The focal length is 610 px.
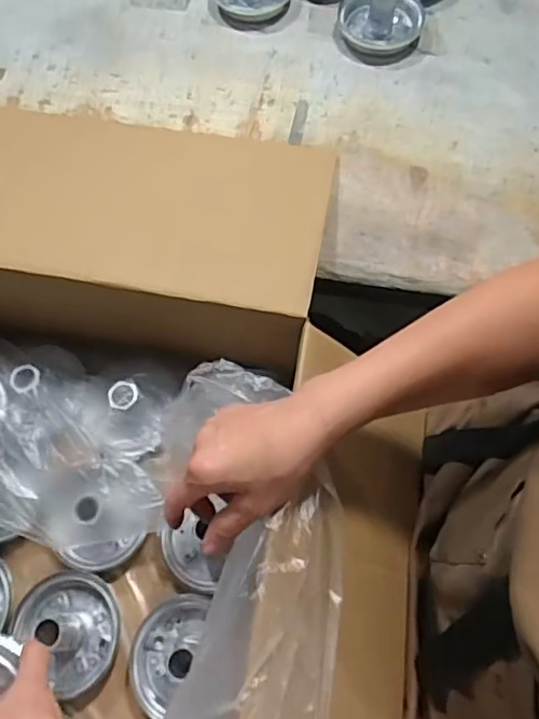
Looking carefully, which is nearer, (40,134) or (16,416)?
(16,416)

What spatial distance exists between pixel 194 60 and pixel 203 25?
0.197 ft

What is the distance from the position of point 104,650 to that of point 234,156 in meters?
0.49

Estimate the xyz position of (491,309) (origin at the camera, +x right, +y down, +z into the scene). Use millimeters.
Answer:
(154, -35, 425)

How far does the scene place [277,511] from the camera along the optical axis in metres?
0.43

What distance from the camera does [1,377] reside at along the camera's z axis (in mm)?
590

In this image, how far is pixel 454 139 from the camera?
624 millimetres

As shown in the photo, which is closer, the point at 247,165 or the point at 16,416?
the point at 16,416

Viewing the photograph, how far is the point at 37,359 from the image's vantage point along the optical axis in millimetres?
604

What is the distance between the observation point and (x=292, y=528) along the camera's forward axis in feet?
1.43

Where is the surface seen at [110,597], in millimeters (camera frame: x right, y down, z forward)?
(-138, 205, 559)

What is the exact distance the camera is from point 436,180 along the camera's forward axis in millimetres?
604

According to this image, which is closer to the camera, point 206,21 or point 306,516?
point 306,516

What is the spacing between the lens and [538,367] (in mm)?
432

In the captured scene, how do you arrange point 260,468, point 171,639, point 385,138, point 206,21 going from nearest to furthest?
point 260,468, point 171,639, point 385,138, point 206,21

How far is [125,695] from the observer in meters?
0.54

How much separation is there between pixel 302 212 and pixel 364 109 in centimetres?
13.3

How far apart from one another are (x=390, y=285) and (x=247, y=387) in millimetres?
182

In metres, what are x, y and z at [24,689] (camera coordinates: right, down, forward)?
(-0.164, 0.219, 0.436)

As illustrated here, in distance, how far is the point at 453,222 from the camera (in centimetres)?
58.7

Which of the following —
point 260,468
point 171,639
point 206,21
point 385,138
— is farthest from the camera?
point 206,21

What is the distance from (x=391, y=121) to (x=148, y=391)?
0.38m

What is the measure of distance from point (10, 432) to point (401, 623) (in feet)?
1.25
